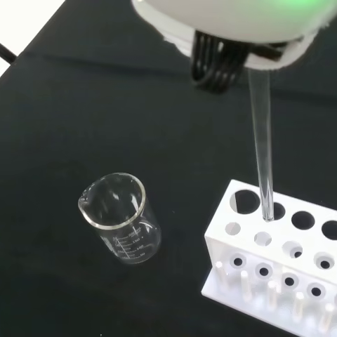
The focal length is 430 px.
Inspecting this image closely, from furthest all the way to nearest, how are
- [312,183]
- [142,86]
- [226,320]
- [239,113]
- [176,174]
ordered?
[142,86]
[239,113]
[176,174]
[312,183]
[226,320]

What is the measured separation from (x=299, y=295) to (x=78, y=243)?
28.3cm

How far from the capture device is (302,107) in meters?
0.607

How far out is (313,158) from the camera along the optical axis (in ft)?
1.816

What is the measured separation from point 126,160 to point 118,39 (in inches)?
10.95

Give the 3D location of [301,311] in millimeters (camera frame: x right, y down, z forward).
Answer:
(129, 139, 413)

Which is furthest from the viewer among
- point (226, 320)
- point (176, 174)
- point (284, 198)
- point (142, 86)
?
point (142, 86)

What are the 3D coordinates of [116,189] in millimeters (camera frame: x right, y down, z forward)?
(-59, 24, 489)

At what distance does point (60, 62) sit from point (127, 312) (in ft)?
1.557

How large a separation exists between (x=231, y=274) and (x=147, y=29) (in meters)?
0.490

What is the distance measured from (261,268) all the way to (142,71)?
392 mm

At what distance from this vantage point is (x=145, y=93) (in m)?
0.685

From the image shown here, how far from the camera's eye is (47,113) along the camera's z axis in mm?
698

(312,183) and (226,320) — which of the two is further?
(312,183)

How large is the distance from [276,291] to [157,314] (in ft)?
0.434

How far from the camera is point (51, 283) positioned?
1.710 ft

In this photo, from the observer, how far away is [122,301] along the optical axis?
19.32 inches

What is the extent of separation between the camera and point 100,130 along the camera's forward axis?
25.79 inches

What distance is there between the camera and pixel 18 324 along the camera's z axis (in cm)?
49.9

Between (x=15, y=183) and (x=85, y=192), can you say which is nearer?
(x=85, y=192)

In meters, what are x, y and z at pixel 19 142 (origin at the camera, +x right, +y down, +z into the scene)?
(-0.226, -0.040, 0.671)

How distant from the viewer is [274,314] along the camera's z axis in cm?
44.5

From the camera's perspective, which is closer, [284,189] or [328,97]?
[284,189]
